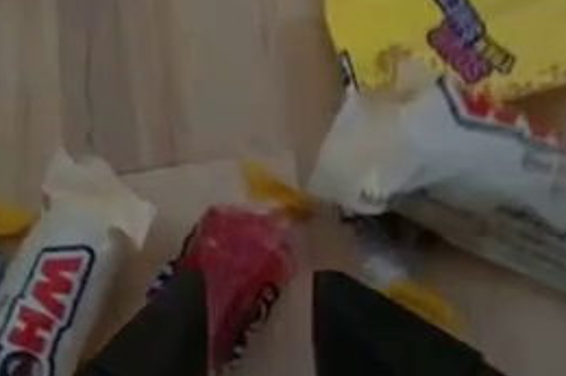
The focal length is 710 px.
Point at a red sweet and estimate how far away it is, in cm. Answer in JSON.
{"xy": [240, 237], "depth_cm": 12.1}
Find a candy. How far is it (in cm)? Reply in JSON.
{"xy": [18, 361], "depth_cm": 11.6}
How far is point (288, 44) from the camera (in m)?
0.136
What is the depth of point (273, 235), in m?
0.121
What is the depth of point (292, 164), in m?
0.130
